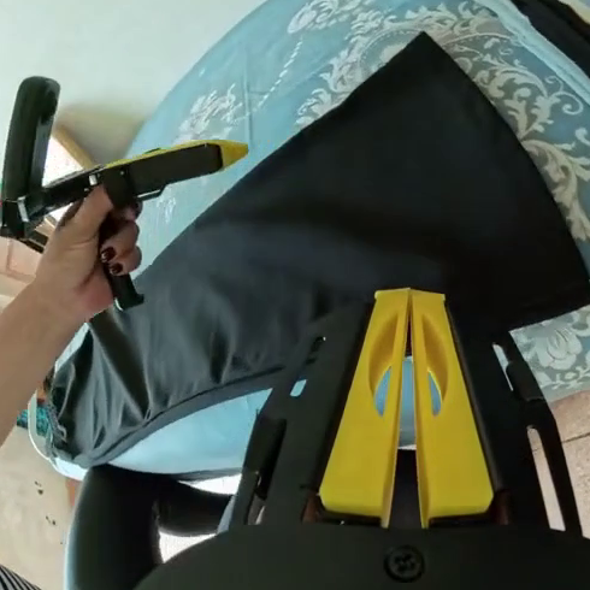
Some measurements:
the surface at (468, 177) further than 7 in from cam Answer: Yes.
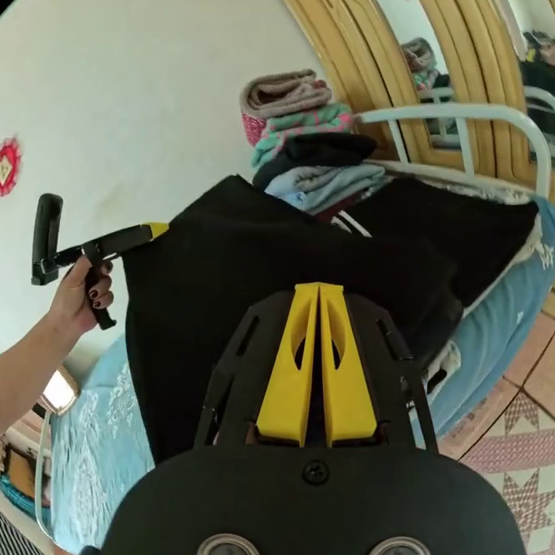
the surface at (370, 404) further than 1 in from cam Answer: Yes.
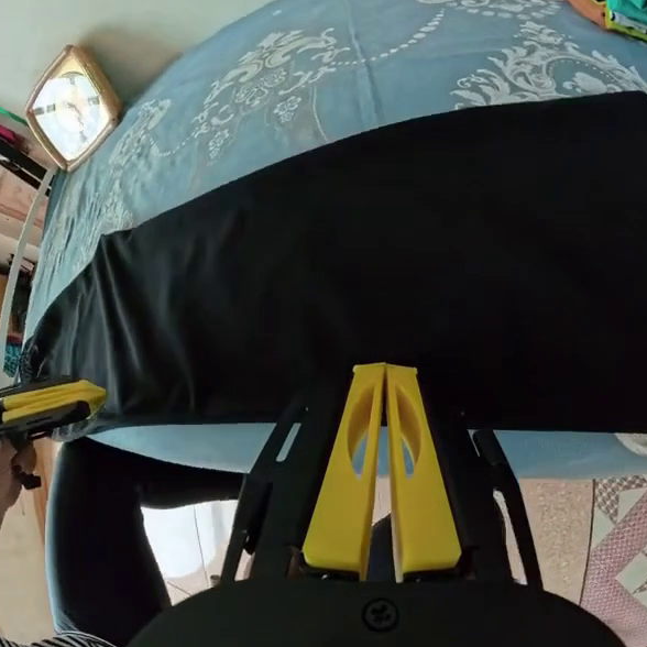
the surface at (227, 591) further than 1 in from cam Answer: Yes.
